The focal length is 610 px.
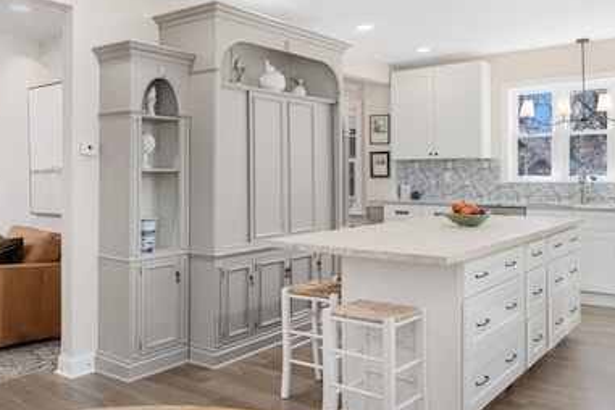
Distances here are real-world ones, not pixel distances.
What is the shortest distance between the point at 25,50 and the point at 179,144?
2636 millimetres

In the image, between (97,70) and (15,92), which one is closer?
(97,70)

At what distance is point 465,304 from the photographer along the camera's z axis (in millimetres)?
2932

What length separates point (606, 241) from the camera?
605 centimetres

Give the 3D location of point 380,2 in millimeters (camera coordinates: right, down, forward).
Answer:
(565, -1608, 4839)

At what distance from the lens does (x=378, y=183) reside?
7.72 m

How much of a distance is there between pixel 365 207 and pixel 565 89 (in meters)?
2.58

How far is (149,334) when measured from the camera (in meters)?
3.83

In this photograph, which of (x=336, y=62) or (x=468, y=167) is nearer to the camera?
(x=336, y=62)

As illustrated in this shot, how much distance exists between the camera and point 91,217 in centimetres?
384

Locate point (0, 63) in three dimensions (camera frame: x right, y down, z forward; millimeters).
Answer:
(-3209, -1480, 5962)

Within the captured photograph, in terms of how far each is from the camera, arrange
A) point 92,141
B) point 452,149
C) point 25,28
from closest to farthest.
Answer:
point 92,141 < point 25,28 < point 452,149

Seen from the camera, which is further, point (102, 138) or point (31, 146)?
point (31, 146)

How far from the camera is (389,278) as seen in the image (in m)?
3.13

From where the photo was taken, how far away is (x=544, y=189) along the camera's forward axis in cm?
681

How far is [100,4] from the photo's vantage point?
12.6 ft

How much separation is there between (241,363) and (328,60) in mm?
2614

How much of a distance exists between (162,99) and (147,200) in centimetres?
73

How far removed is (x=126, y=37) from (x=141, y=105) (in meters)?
0.60

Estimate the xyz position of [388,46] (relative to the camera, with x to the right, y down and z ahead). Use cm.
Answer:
(83, -167, 643)

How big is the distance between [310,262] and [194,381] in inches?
60.4

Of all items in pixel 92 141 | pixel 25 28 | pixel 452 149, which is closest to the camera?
pixel 92 141

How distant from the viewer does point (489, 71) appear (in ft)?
22.9
